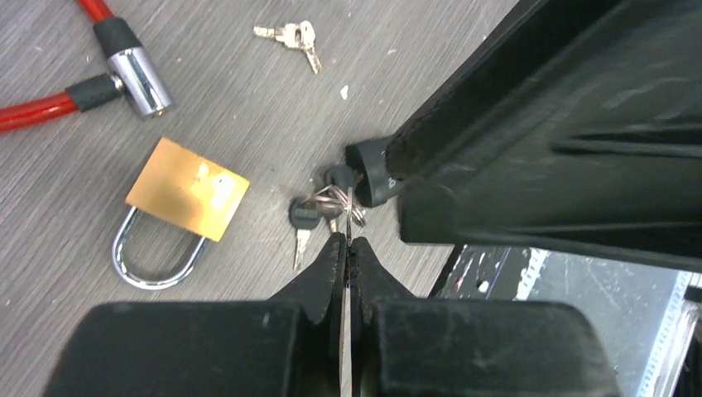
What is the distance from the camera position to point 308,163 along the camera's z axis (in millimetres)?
301

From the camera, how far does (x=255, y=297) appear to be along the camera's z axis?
0.287m

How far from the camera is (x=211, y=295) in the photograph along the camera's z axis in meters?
0.272

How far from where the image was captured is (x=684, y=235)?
0.073 metres

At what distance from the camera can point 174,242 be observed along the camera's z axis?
258 mm

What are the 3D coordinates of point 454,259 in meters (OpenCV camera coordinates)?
(0.111, 0.063, 0.385)

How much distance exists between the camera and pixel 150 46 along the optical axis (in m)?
0.245

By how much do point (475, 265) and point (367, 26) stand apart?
270 mm

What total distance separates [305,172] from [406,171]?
0.206 m

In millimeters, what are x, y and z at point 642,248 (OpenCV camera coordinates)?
(60, 10, 72)

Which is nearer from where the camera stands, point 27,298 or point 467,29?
point 27,298

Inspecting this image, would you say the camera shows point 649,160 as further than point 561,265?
No

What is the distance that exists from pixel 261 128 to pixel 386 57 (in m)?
0.137

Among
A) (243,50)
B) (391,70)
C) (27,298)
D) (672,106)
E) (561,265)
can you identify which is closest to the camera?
(672,106)

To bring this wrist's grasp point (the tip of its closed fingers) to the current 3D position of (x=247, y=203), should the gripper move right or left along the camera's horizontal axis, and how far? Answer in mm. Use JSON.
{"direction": "left", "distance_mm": 79}

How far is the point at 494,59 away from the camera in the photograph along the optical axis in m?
0.083

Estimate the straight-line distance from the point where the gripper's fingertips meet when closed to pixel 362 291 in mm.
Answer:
64

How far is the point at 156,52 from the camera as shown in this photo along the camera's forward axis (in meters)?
0.246

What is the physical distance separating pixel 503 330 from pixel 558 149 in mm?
48

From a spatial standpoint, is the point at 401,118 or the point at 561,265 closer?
the point at 401,118

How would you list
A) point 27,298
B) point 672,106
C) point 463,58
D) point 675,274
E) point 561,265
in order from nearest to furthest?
point 672,106 < point 27,298 < point 463,58 < point 561,265 < point 675,274

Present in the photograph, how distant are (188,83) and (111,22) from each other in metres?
0.055

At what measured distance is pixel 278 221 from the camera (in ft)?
0.960

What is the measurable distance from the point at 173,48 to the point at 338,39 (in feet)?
0.434

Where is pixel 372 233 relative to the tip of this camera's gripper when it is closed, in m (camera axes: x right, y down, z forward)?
(0.022, 0.013, 0.184)

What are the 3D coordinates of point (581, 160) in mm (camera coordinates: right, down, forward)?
(44, -8, 68)

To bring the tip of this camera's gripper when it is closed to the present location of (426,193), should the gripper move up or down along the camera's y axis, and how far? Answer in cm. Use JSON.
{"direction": "up", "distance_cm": 1.9}
